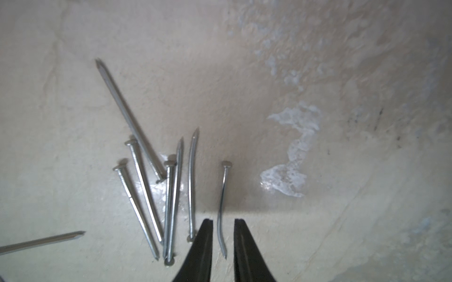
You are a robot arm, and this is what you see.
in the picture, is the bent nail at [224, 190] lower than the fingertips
No

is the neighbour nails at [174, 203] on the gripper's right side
No

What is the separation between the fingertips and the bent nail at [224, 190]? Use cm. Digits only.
2.3

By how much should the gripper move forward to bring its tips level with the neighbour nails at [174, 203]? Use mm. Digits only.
18

